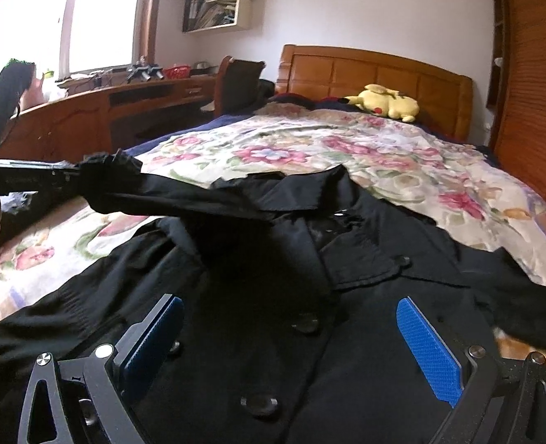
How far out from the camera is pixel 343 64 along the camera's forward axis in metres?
1.539

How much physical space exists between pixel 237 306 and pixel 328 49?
189.0cm

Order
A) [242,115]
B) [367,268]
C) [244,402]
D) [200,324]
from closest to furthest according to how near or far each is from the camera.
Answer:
[244,402], [200,324], [367,268], [242,115]

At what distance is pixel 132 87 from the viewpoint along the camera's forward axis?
3.725 feet

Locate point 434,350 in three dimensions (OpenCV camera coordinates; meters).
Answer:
(0.055, 0.045, 0.070)

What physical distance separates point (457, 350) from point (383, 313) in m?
0.164

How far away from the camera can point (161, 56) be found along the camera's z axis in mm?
1612

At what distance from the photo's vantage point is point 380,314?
0.213 meters

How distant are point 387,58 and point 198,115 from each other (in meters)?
1.335

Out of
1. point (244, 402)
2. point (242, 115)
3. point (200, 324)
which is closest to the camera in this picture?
point (244, 402)

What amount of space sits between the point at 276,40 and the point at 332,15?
472mm

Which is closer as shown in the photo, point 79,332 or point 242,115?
point 79,332

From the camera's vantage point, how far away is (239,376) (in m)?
0.158

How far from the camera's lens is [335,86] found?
5.298ft

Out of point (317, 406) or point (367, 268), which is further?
point (367, 268)

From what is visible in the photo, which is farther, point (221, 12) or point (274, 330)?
point (221, 12)

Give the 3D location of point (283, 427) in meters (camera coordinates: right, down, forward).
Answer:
(0.004, 0.128, 0.126)

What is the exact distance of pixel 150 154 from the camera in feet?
2.268

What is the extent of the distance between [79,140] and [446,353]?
1.336 meters

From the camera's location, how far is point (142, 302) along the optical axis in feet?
0.704

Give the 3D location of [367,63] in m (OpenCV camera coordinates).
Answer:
(0.629, -1.095, 1.477)

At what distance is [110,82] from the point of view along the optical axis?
1211 millimetres

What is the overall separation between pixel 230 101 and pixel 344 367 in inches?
55.08
